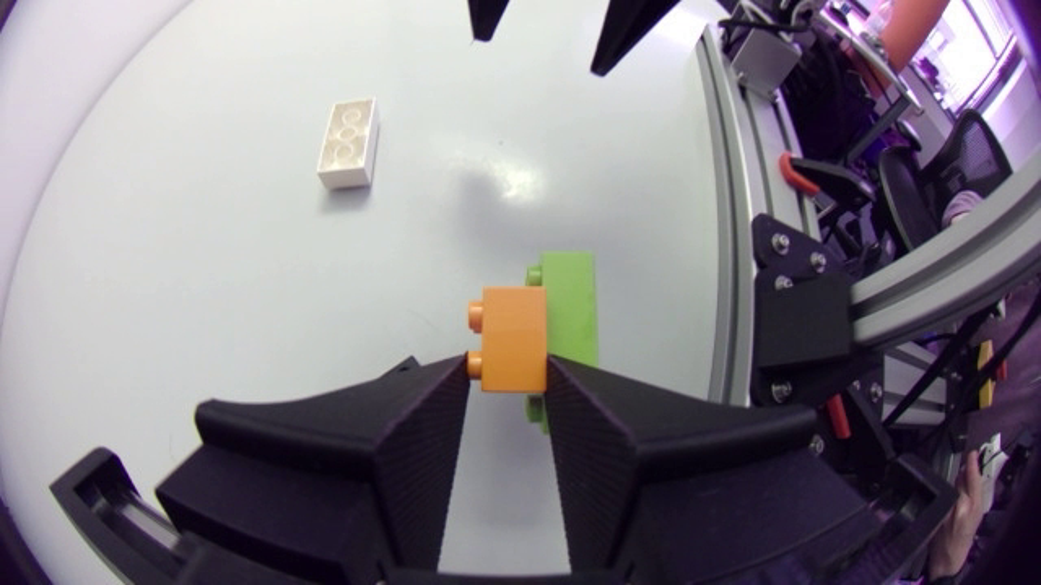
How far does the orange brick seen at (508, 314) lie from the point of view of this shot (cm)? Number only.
12
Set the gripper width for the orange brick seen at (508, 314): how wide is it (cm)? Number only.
2
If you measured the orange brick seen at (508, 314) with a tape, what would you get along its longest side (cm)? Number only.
3
